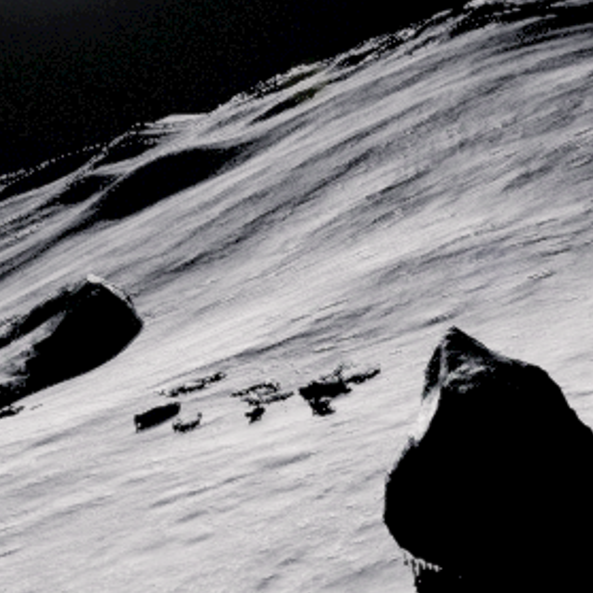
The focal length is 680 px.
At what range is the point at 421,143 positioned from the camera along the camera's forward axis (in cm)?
7048

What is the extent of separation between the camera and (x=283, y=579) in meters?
10.1

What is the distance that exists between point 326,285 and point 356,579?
1037 inches

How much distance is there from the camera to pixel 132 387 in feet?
95.2

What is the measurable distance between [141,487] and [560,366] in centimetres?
926

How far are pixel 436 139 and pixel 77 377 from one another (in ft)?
141

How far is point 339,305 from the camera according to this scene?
2978 centimetres

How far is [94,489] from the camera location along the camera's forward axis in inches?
654

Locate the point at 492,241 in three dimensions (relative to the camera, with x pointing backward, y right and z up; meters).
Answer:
(-30.79, 9.16, 2.68)

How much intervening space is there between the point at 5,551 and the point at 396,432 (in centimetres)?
756

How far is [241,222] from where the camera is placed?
78.6 meters

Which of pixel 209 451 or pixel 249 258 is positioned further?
pixel 249 258

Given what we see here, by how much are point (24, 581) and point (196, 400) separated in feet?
33.5

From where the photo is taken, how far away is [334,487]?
12.3 meters

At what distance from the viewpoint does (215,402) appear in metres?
21.9

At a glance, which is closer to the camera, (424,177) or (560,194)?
(560,194)

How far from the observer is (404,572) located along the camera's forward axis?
922 centimetres

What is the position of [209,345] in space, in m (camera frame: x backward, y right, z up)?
(-32.47, -3.70, -1.84)

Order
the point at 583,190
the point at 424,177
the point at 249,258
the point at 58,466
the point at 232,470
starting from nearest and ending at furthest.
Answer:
the point at 232,470, the point at 58,466, the point at 583,190, the point at 424,177, the point at 249,258

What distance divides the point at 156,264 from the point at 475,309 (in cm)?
5932

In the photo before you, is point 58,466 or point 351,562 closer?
point 351,562

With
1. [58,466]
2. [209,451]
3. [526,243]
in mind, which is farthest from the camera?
[526,243]

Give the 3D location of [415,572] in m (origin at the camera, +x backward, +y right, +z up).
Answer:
(-9.14, 1.55, -3.30)
